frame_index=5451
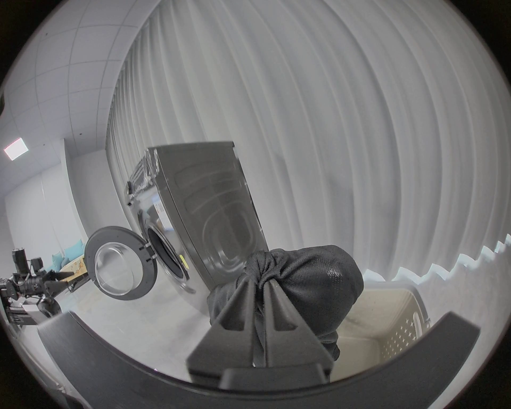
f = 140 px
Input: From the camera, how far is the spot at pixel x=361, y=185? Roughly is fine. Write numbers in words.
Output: four hundred twenty-seven millimetres
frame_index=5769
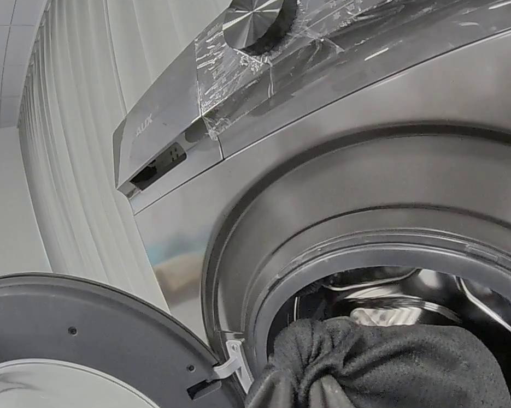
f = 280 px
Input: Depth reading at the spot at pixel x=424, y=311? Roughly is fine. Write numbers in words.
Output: four hundred twenty-seven millimetres
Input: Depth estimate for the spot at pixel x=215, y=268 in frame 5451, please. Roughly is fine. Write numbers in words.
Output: four hundred forty-five millimetres
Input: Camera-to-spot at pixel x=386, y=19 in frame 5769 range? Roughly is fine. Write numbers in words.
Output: one hundred thirty-four millimetres
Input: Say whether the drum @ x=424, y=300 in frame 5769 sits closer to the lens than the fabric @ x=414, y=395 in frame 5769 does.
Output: no
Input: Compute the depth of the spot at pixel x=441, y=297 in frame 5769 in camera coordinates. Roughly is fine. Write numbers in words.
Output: four hundred six millimetres
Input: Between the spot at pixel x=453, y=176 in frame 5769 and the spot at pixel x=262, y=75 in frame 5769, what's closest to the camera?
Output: the spot at pixel x=453, y=176 in frame 5769
